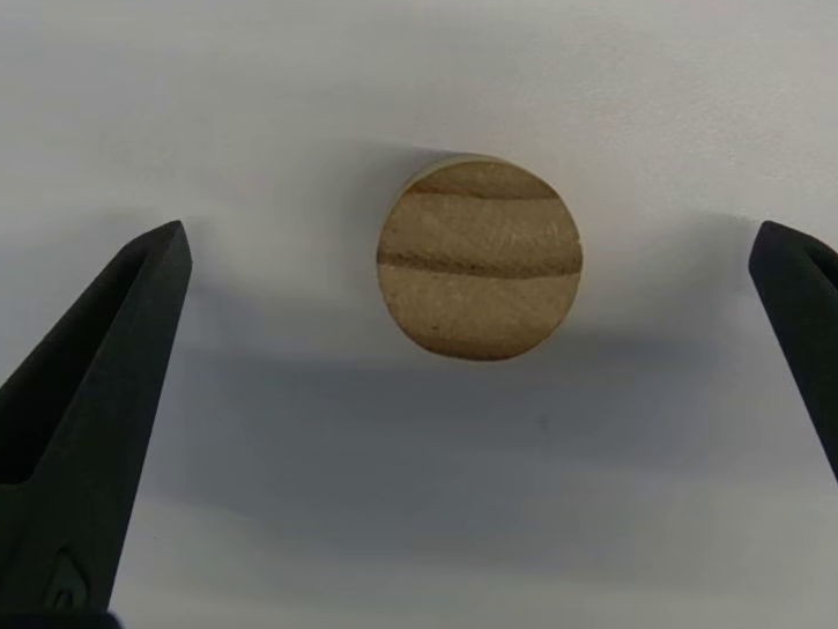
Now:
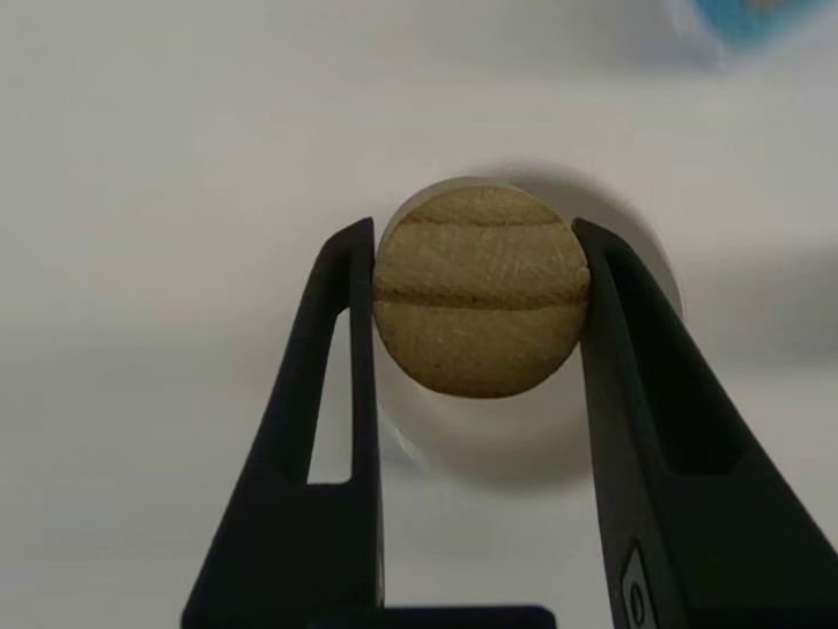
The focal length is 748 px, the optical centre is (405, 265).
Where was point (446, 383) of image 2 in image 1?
on the gripper
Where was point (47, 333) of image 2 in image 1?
out of view
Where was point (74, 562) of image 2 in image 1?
out of view
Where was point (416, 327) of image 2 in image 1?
on the gripper
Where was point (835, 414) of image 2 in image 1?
out of view
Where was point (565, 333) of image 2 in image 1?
on the gripper
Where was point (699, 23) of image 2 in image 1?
out of view
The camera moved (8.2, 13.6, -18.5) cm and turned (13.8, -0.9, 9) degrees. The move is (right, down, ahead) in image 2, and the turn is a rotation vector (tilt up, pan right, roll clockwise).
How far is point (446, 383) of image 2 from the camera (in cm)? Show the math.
In image 1: it moves with the camera, so can't triangulate
Depth ≈ 10.8 cm
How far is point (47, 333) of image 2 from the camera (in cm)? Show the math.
In image 1: out of view, so can't triangulate
Depth ≈ 33.1 cm
